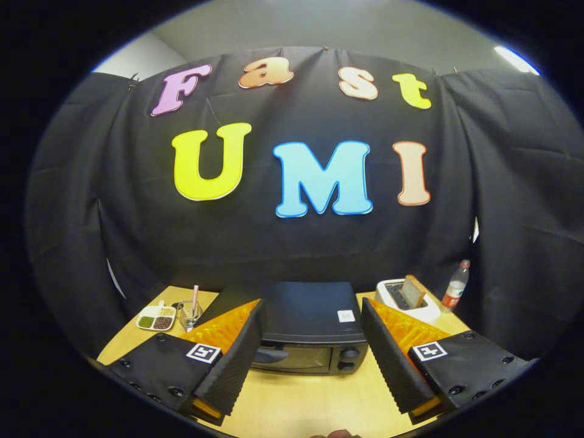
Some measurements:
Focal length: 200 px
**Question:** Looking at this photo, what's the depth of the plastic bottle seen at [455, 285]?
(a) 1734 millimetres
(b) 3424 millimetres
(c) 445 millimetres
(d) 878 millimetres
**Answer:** c

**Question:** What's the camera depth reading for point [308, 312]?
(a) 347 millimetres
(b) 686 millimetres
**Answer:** a

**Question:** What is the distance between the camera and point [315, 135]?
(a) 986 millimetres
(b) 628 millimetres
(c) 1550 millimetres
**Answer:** b

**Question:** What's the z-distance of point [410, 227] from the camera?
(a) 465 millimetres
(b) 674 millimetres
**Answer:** b

